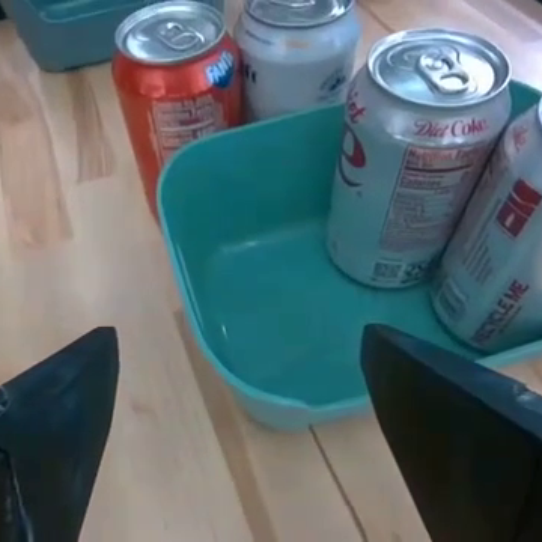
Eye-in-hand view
Prompt: How far must the jaws travel forward to reach the level of the small teal tray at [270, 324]?
A) 0.145 metres B) 0.074 metres C) 0.104 metres D) 0.204 metres
Response: A

Prompt: How far must the jaws travel forward to reach the level of the silver can at [298, 53]?
A) 0.159 metres B) 0.101 metres C) 0.251 metres
Response: A

Prompt: How far must the jaws travel forward to reach the level of the orange can at [175, 91]?
A) 0.150 metres B) 0.075 metres C) 0.589 metres D) 0.297 metres
Response: A

Prompt: how do i move the hand so it points straight at the orange can at [175, 91], left/right and up/down
A) 0.027 metres left / 0.054 metres up B) 0.027 metres left / 0.054 metres down C) 0.027 metres right / 0.054 metres down D) 0.027 metres right / 0.054 metres up
Response: A

Prompt: How much lateral travel brings the tool tip in line with the silver can at [298, 53]?
A) 0.032 metres right B) 0.032 metres left
Response: A

